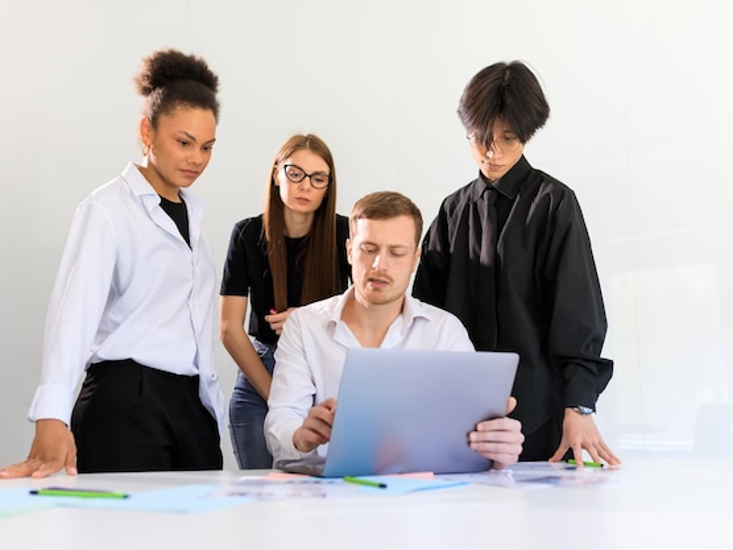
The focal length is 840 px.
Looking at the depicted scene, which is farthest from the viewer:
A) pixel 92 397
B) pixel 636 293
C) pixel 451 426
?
pixel 636 293

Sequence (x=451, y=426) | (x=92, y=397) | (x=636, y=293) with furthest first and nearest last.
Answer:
(x=636, y=293)
(x=92, y=397)
(x=451, y=426)

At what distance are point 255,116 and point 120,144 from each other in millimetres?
642

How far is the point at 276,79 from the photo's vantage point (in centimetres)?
387

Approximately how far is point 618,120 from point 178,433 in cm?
257

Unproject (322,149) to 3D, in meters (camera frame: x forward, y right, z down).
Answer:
(2.41, -0.13, -0.36)

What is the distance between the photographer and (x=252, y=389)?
2.43 meters

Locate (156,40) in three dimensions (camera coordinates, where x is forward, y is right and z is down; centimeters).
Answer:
(399, -100, -111)

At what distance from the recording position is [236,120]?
383cm

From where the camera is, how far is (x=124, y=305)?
189 centimetres

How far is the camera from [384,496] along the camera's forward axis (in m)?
1.05

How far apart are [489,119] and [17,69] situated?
9.18 feet

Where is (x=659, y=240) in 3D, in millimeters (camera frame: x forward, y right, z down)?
(3586, 1245, -146)

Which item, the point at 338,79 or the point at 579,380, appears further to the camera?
the point at 338,79

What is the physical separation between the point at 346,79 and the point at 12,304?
1826 millimetres

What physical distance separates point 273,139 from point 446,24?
942mm

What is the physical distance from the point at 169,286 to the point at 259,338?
0.55 m

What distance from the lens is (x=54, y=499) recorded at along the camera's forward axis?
3.21 feet

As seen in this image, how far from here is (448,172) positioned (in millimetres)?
3702

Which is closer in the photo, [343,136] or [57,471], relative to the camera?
[57,471]

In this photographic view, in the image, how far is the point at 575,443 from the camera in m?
1.78

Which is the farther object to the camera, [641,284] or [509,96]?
[641,284]

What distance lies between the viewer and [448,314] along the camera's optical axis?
199cm
